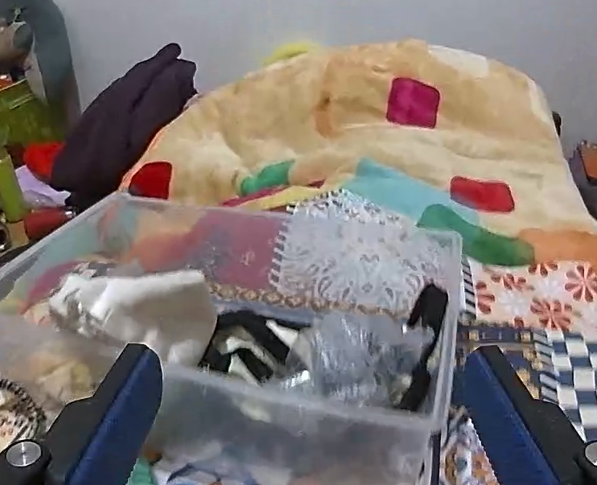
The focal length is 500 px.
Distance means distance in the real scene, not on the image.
The Euclidean distance from pixel 72,232 to pixel 574,117 measures sixty-six inches.
Of pixel 581,65 and pixel 410,100, the more remote from the camera is pixel 581,65.
Looking through the camera, pixel 533,445 is about three inches away.
The depth of pixel 416,27 is fifty-eight inches.
The estimated depth of pixel 72,232 from the camera is twelve inches.
The distance separating pixel 416,27 and pixel 410,100 is roughly thirty-three inches.
